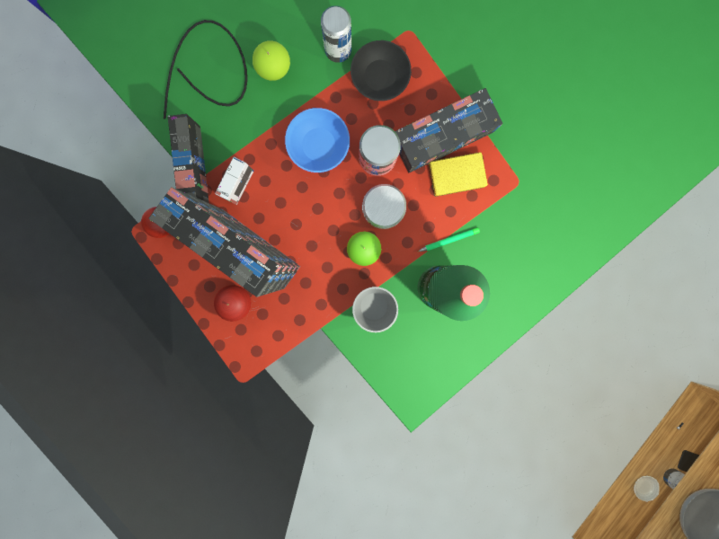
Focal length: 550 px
(1) Give me the direct distance from the sponge @ [457, 174] to the cup @ [375, 309].
Solution: 30.9 cm.
(2) Give me the direct distance from the box @ [448, 129] to the surface at [631, 20].
Solution: 45.1 cm.
(3) Give me the direct distance from the surface at [182, 297] to the surface at [189, 375].
Solution: 33.9 cm.
(4) Give me the direct distance from the surface at [586, 536] to the surface at [440, 287].
Solution: 162.4 cm.
